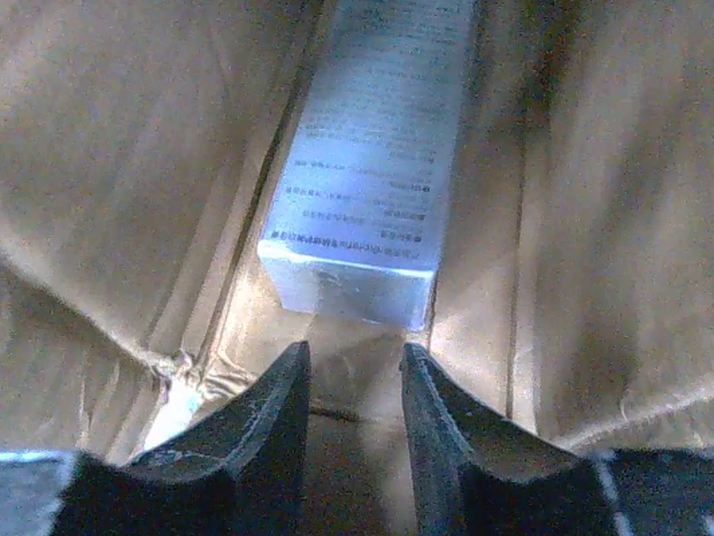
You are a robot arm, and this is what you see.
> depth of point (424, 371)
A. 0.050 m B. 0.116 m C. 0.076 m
B.
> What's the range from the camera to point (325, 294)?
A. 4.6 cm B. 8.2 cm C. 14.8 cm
C.
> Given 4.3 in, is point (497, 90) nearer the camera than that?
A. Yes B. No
B.
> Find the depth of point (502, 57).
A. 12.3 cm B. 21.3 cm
B.
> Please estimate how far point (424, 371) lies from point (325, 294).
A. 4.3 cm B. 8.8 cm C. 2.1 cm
A.
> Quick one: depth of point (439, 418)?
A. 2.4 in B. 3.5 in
B.
